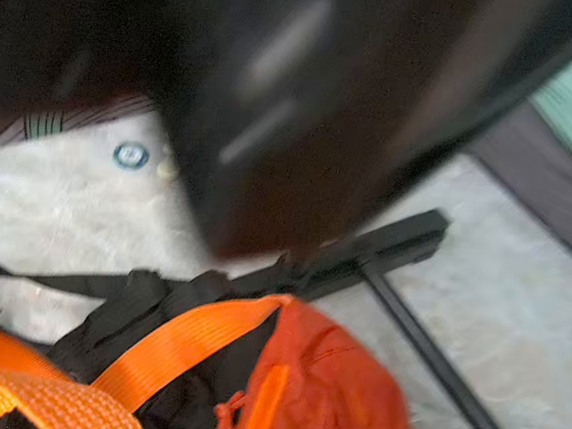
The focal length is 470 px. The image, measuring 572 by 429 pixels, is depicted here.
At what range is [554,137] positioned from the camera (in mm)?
684

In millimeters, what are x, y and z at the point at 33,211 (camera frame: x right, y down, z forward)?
(-255, -7, 439)

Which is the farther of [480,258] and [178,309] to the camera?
[480,258]

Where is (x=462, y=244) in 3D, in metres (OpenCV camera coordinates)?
(0.185, 0.037, 0.602)

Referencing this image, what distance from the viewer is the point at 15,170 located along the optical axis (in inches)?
18.31

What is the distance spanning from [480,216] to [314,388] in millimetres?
372

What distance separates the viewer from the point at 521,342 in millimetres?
534

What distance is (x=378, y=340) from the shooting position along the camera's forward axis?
1.578 feet

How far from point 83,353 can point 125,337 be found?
3.6cm

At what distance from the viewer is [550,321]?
1.853ft

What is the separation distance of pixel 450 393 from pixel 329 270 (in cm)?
14.7

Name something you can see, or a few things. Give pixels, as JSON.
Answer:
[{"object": "blurred dark mass", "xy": [195, 22]}]

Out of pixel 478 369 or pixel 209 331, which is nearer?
pixel 209 331

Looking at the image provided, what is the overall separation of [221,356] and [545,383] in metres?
0.322

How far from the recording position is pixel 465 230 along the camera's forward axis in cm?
61.9

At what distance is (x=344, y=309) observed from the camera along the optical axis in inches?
19.43

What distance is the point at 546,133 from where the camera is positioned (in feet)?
2.254
